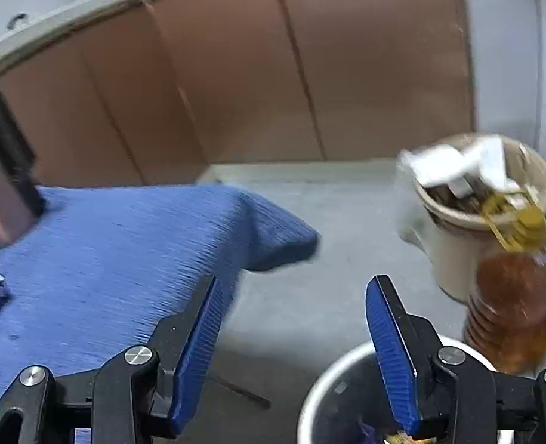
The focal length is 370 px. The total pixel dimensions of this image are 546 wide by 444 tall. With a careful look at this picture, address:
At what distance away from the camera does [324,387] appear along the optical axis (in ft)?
1.389

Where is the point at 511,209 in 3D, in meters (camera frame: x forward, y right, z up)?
(0.449, 0.341, 0.012)

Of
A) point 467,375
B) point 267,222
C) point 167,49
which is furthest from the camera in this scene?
point 167,49

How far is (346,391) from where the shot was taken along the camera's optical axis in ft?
1.457

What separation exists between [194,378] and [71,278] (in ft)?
1.288

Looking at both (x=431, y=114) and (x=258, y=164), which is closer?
(x=431, y=114)

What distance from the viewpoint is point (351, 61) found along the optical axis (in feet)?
2.887

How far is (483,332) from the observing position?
521 mm

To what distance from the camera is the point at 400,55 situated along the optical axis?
814 mm

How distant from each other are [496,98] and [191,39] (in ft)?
2.848

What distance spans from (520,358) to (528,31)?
607mm

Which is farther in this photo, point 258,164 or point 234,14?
point 258,164

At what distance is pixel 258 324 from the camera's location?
86.5cm

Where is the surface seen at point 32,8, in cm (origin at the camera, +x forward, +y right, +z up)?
(107.1, -100.0, 83.0)

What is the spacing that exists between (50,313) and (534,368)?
2.594 ft

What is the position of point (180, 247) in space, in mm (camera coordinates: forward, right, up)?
(383, -98, -28)

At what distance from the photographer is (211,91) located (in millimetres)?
1116

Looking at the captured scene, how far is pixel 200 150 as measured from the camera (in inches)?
50.59

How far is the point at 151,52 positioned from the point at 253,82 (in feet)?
1.150

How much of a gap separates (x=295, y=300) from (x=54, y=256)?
58.3cm

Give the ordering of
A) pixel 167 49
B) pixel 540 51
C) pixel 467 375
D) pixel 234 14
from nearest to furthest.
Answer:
1. pixel 467 375
2. pixel 540 51
3. pixel 234 14
4. pixel 167 49

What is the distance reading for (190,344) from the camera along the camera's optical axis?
0.087 meters

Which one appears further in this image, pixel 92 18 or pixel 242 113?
pixel 242 113
